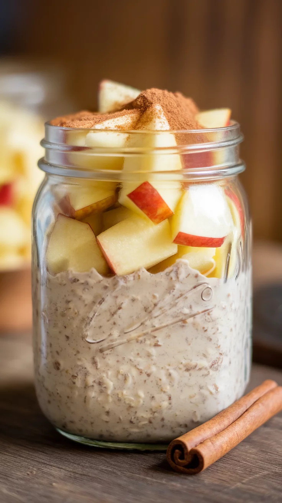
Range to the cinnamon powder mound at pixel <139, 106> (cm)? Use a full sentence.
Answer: The cinnamon powder mound at pixel <139, 106> is at a depth of 35.5 cm.
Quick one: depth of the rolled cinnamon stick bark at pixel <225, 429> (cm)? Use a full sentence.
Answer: Along the camera's viewing axis, the rolled cinnamon stick bark at pixel <225, 429> is 35.2 cm out.
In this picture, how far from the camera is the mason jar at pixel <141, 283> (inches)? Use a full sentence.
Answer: The estimated depth of the mason jar at pixel <141, 283> from the camera is 13.5 in.
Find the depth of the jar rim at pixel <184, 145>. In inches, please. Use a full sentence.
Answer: Relative to the camera, the jar rim at pixel <184, 145> sits at a depth of 13.5 in.
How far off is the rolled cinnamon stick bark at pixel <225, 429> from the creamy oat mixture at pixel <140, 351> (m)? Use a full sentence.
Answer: Going straight from the creamy oat mixture at pixel <140, 351> to the rolled cinnamon stick bark at pixel <225, 429> covers 0.045 m.
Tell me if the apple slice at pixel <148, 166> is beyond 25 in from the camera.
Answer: no
